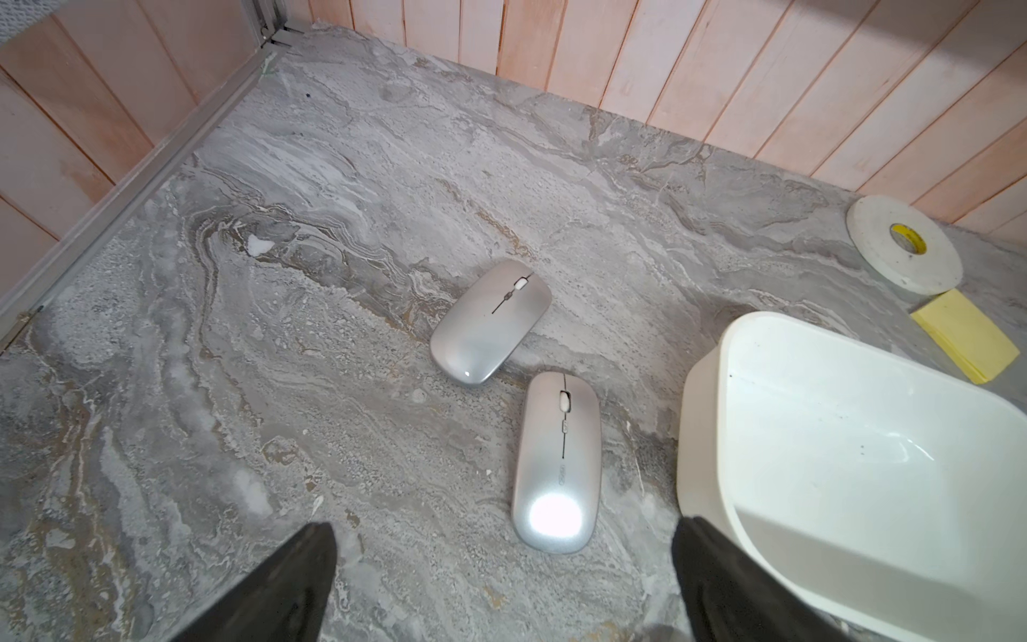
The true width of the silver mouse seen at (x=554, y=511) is 2.1 in.
